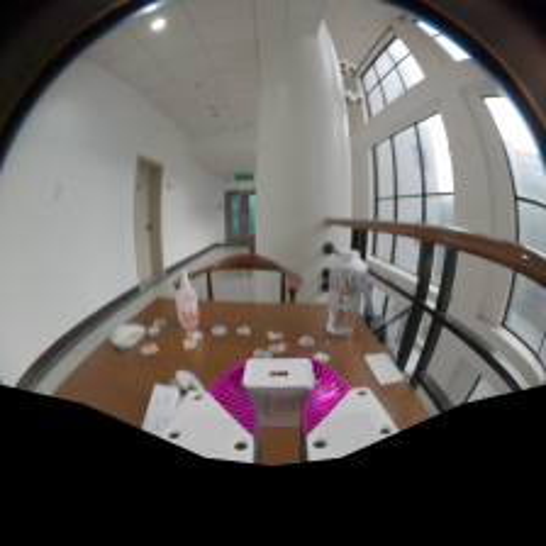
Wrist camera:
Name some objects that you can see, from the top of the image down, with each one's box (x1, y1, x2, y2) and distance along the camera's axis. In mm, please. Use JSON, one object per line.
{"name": "clear plastic water bottle", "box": [327, 251, 368, 336], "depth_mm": 444}
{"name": "brown wooden chair", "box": [188, 254, 302, 302], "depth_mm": 975}
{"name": "white spray bottle", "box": [176, 271, 200, 329], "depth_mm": 500}
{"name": "white computer mouse", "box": [110, 324, 146, 349], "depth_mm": 399}
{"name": "white paper note", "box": [363, 353, 405, 385], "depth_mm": 360}

